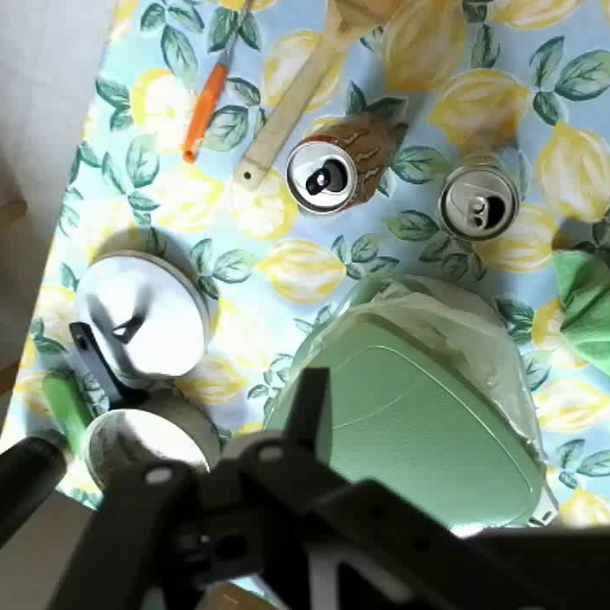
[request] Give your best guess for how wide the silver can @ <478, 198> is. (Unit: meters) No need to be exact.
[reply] About 0.06 meters.
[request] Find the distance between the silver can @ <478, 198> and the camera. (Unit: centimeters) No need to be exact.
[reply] The silver can @ <478, 198> sits about 44 centimeters away.
